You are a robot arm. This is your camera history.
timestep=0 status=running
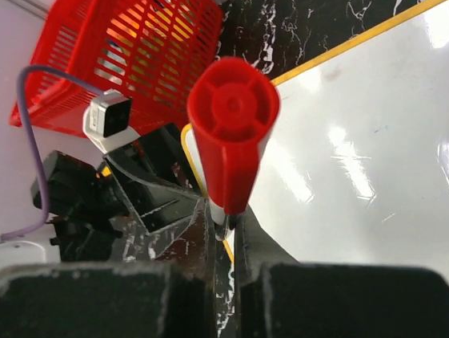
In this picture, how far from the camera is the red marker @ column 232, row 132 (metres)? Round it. approximately 0.06 metres
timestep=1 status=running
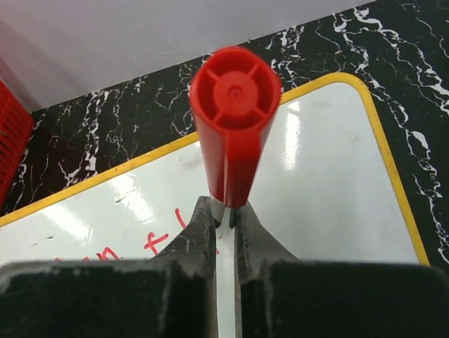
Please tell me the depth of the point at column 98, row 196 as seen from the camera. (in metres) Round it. approximately 0.20 metres
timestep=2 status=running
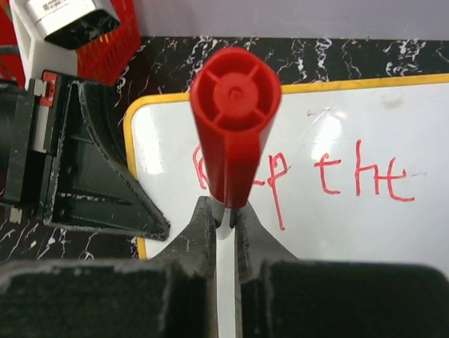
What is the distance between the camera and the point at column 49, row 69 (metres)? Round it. approximately 0.20 metres
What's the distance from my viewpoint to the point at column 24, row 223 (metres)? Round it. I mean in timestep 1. approximately 0.20 metres
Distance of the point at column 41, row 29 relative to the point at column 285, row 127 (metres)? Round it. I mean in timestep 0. approximately 0.79 metres
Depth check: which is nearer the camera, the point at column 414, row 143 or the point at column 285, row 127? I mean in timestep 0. the point at column 414, row 143
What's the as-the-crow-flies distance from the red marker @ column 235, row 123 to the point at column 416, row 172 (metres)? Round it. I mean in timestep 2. approximately 0.20 metres
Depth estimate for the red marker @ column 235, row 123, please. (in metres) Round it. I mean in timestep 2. approximately 0.05 metres
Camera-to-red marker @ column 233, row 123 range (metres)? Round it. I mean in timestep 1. approximately 0.05 metres
